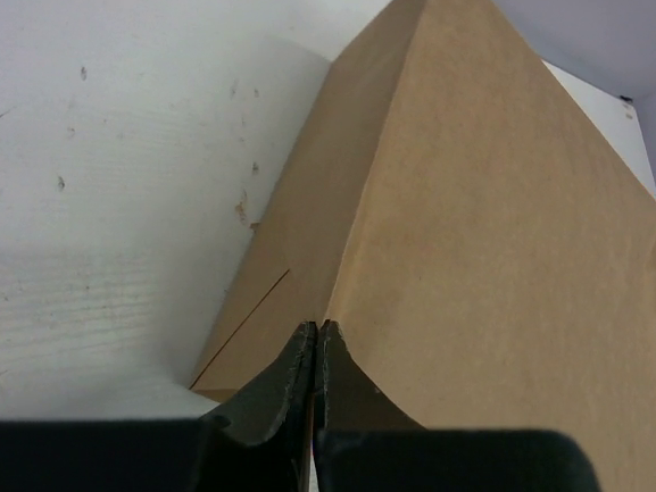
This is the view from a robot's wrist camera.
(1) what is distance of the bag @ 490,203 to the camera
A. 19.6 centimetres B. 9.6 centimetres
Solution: A
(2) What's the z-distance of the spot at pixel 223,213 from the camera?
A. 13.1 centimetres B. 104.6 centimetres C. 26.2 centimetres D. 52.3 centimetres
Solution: C
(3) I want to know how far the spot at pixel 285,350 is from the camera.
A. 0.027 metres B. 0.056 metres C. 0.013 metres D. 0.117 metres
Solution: D
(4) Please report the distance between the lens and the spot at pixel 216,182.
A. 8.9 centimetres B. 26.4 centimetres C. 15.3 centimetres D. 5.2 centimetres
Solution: B
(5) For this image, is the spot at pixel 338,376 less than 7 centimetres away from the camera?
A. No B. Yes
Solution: A
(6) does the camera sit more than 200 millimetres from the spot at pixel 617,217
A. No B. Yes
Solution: B
